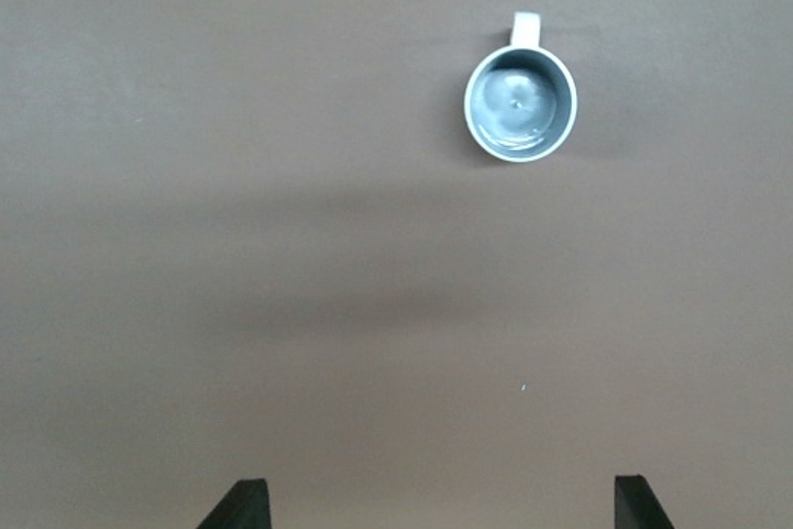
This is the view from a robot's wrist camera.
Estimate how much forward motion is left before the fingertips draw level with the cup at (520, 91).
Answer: 0.363 meters
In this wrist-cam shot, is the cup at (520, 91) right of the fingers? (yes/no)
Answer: yes
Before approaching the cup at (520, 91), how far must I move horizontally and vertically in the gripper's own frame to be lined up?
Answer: 0.047 meters to the right; 0.174 meters up
